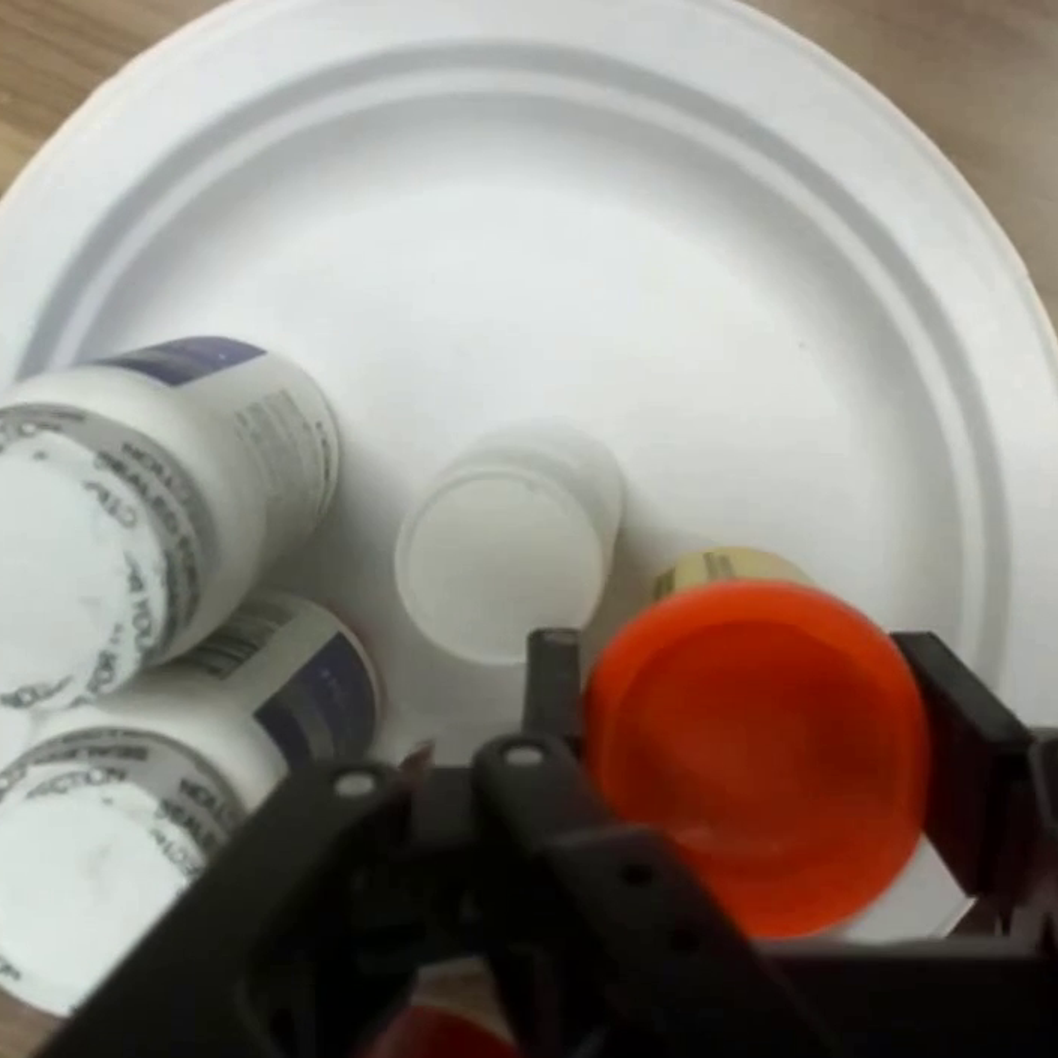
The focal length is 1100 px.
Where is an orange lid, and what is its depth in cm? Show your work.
Position in the image: (754, 707)
Edges: (634, 618), (904, 863)
Apparent span = sqrt((904 - 634)^2 + (863 - 618)^2) = 365 px
Actual span: about 4.9 cm
Depth = focal length * actual span / apparent span = 1100 * 4.9 / 365 = 14.8 cm
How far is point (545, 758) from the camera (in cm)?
12.4
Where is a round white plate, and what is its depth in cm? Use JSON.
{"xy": [554, 207], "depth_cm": 20.2}
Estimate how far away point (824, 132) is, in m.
0.18
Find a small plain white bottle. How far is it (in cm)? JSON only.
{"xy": [93, 512], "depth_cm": 13.8}
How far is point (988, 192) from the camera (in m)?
0.20
